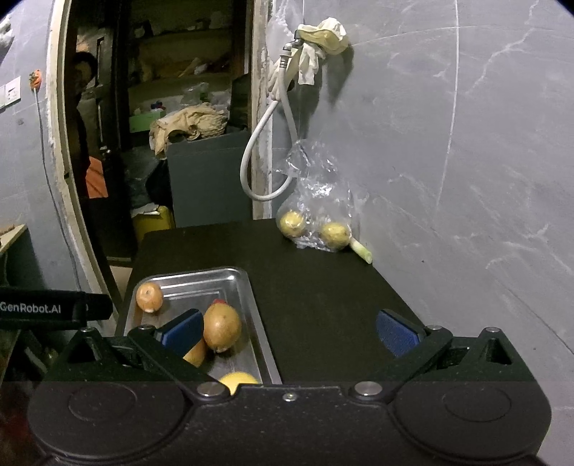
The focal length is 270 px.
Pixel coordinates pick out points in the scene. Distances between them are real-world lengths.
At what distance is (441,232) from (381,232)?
15.4 centimetres

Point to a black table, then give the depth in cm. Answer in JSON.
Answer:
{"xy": [323, 287], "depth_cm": 47.0}

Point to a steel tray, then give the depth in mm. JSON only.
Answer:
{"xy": [201, 278], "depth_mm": 466}

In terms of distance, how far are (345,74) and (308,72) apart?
14.2cm

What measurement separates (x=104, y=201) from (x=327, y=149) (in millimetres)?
1545

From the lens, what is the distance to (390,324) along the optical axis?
11.8 cm

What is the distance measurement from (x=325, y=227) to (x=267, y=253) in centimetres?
13.4

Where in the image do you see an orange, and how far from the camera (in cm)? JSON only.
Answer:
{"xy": [149, 296], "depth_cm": 37.5}

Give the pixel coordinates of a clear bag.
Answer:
(316,215)

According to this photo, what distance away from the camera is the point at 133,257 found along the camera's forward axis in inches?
65.23

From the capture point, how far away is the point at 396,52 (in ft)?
1.111

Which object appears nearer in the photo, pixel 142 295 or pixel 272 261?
pixel 142 295

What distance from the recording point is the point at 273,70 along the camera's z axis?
0.641m

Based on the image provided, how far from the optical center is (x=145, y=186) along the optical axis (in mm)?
1565

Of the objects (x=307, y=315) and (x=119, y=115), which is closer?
(x=307, y=315)

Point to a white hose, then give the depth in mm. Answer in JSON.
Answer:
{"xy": [246, 156], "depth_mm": 720}

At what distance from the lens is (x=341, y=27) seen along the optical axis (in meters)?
0.413

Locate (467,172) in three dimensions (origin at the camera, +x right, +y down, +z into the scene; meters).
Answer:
(0.226, -0.096, 0.278)

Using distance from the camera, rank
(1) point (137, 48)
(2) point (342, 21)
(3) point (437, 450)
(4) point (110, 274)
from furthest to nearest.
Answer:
(1) point (137, 48), (4) point (110, 274), (2) point (342, 21), (3) point (437, 450)

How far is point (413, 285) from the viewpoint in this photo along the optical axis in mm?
418

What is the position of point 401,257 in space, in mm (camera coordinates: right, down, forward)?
(195, 18, 442)

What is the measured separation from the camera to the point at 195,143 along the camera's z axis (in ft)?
3.672
